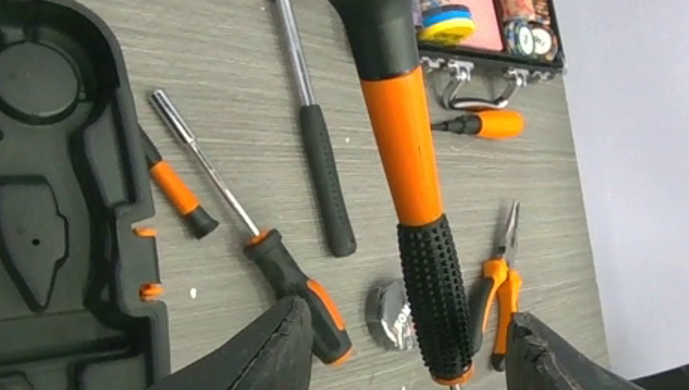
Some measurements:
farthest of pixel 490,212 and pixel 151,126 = pixel 490,212
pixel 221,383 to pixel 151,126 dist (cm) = 31
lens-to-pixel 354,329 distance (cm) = 46
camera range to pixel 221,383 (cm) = 10
